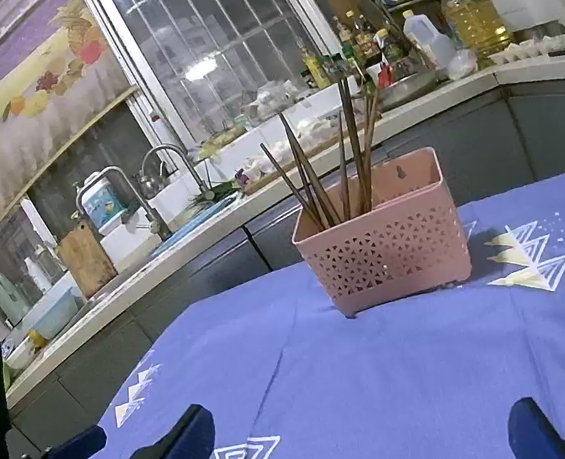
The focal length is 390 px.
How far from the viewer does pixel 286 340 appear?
17.89 inches

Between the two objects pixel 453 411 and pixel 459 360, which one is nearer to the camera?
pixel 453 411

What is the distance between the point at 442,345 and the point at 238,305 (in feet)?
1.375

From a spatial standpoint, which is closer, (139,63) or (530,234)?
(530,234)

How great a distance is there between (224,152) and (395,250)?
44.47 inches

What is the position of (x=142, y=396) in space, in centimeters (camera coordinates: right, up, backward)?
(-24.2, -25.8, -56.0)

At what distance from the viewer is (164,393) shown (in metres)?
0.521

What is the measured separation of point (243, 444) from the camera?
330mm

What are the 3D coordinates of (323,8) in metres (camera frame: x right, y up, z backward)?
(0.115, 0.914, -1.384)

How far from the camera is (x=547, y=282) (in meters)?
0.278

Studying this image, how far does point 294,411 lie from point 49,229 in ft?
5.231

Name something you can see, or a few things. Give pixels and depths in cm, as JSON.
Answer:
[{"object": "cloth", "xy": [482, 364], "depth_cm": 25.2}, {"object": "chopsticks", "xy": [344, 186], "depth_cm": 44.3}]

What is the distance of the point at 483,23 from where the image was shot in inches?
38.66

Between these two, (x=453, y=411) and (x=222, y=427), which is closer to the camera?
(x=453, y=411)

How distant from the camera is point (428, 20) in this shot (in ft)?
3.601

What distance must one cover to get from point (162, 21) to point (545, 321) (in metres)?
1.789

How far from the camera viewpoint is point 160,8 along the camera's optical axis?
4.866 ft

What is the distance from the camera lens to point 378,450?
0.243m
